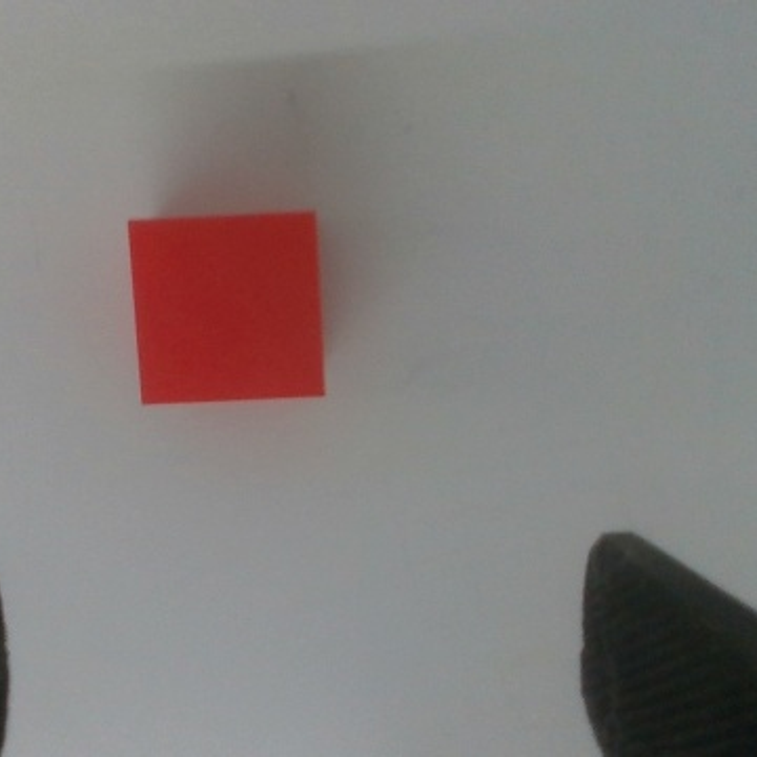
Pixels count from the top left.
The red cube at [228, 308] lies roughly 14cm from the fingertips.
